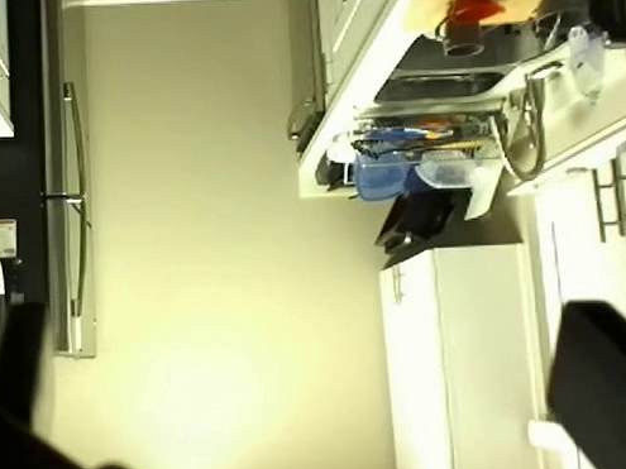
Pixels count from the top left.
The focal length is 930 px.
Please give distance of the spot at pixel (282, 144) from the spot at pixel (416, 185). Report lengths in metres. Roughly is fine. Answer: 0.9
I wonder if the spot at pixel (395, 120) is further away from the camera than the spot at pixel (622, 158). Return a boolean. Answer: True
Which has more distance from the camera: the spot at pixel (282, 144) or the spot at pixel (416, 185)? Answer: spot at pixel (282, 144)
What distance separates the spot at pixel (521, 223) from the spot at pixel (395, 120) in metres? Roughly is fine. Answer: 0.6
For the log: distance between the spot at pixel (258, 408) and the spot at pixel (194, 271) in metres? Roughly is fine. Answer: 0.6
Quick one: depth of the spot at pixel (521, 223) in metres? Roughly is fine. Answer: 3.4
Tell me how far into the scene the spot at pixel (258, 408) sits, measured from the camera. Report lengths in metres. Roughly is fine. Answer: 3.8
